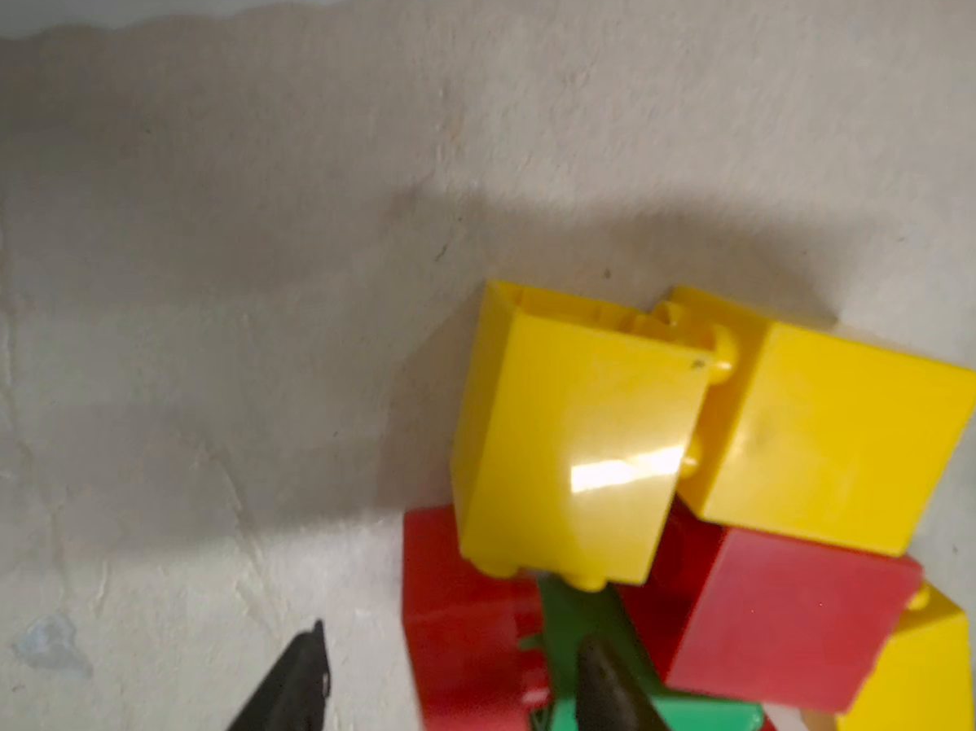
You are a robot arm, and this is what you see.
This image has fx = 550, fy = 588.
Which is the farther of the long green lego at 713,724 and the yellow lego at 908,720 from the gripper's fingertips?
yellow lego

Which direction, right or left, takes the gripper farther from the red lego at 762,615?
left

